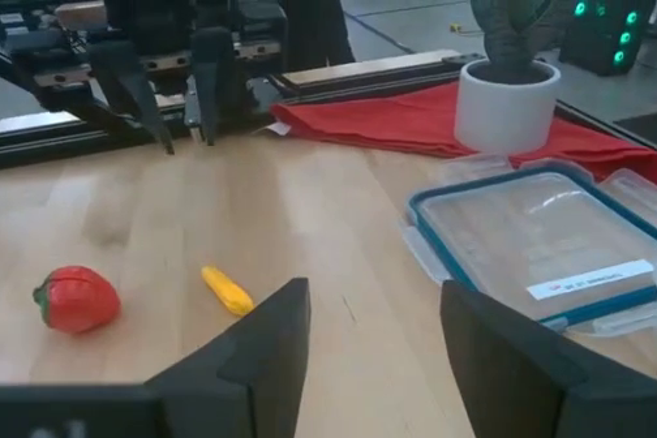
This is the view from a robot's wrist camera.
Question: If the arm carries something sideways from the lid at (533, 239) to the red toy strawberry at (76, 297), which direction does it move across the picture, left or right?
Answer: Left.

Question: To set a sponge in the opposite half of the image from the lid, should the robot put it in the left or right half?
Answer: Left.

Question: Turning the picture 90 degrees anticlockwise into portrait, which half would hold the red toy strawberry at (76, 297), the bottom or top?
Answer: Bottom.

